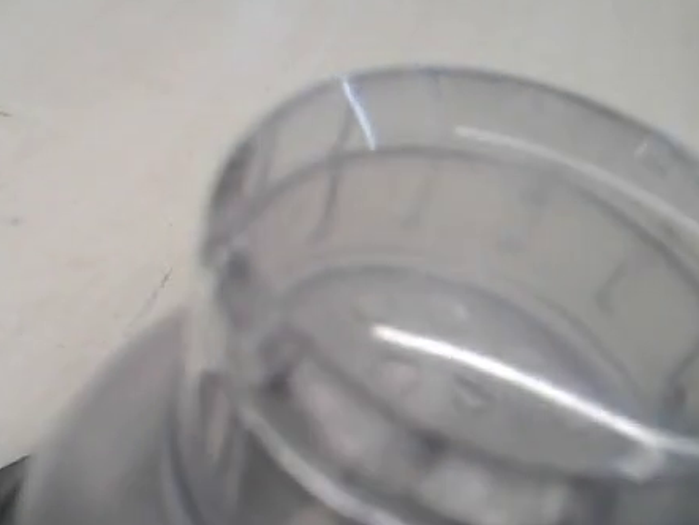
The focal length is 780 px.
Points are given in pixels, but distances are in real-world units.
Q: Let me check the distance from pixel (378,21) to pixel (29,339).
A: 359 millimeters.
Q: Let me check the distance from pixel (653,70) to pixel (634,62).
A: 14 millimeters.
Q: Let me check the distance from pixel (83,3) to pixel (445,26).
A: 252 millimeters.
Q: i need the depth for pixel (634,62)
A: 587 millimeters.
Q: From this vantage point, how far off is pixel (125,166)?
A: 385 millimeters.
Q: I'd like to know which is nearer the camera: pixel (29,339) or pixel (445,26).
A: Pixel (29,339).
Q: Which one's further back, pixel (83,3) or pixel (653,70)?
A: Pixel (653,70).
